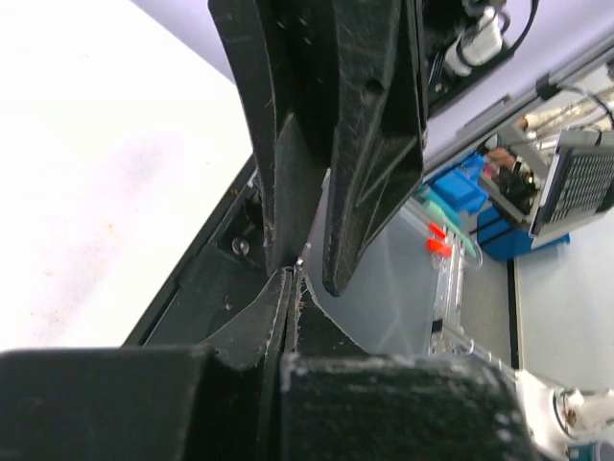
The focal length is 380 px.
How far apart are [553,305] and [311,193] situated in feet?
8.741

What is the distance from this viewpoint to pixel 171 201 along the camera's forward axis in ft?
1.969

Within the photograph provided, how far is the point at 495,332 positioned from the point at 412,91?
101.27 inches

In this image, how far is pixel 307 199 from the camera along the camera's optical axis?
0.176 m

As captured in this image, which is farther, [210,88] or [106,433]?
[210,88]

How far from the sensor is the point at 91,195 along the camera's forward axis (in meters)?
0.535

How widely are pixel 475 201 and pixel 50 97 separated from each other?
1.042 metres

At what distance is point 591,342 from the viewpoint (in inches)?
79.17

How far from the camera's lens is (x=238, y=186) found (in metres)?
0.684

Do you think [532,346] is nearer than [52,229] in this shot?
No

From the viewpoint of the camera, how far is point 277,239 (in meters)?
0.158

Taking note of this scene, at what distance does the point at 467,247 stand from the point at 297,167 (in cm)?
99.0

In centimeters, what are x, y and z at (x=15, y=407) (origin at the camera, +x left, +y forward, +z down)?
(2.4, 3.1, 1.4)

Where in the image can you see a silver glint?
(301,259)

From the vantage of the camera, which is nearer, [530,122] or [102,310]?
[102,310]

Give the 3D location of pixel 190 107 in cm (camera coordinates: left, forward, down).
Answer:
(21.3, 69.8, -23.7)

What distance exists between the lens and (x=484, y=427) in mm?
30

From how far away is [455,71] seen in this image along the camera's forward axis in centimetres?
46.1
